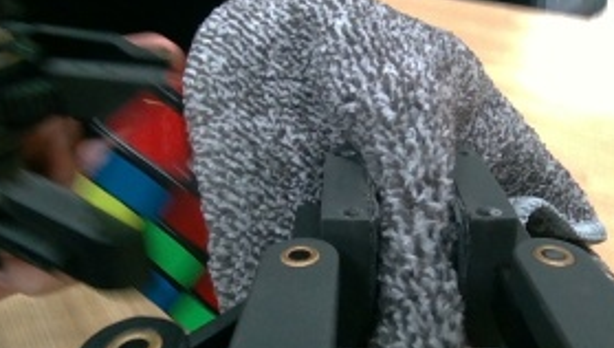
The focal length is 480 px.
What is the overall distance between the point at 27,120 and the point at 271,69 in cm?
12.2

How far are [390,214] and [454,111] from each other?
1.24 inches

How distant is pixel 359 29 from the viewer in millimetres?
97

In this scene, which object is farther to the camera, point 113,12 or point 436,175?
point 113,12

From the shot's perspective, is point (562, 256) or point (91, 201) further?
point (91, 201)

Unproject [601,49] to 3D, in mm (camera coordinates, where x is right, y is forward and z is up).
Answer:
(281, 422, 119)

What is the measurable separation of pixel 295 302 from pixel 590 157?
1.052 feet

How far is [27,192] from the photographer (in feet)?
0.418

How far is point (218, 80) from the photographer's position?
0.360 feet

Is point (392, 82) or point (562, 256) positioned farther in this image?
point (392, 82)

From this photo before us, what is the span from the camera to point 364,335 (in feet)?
0.265

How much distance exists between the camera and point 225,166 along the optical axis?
105 mm

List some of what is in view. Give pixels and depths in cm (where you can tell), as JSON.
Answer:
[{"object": "cloth", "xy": [357, 87], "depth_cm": 9.1}, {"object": "cube", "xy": [152, 208]}]

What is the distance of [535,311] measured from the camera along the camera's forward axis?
6.1 centimetres

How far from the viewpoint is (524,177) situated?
5.06 inches

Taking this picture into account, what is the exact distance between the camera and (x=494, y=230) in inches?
2.90

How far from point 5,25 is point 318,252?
167 millimetres

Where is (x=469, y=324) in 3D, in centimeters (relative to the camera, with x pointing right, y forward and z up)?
(2.7, 7.9, -2.5)
